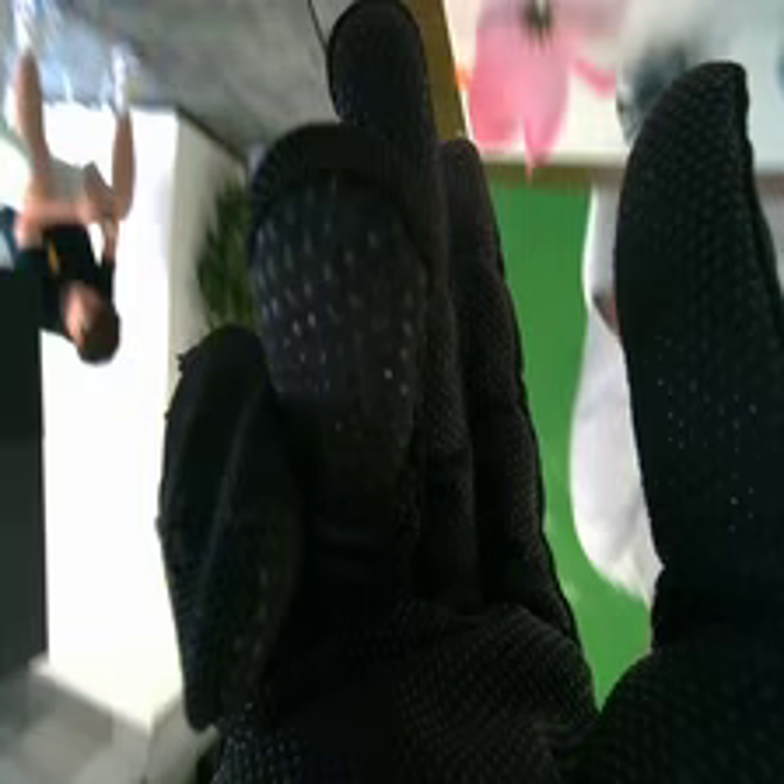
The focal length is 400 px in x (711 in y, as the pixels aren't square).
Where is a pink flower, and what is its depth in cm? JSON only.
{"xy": [526, 50], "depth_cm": 20.2}
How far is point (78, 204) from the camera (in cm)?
209.2
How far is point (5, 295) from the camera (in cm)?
58.7
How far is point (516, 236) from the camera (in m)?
0.96
